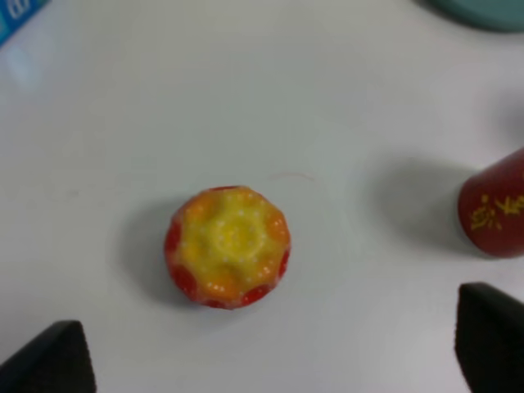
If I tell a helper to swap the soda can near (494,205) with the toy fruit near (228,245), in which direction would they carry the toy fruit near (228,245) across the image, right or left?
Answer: right
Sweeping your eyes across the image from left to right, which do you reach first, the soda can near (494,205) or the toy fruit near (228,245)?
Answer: the toy fruit
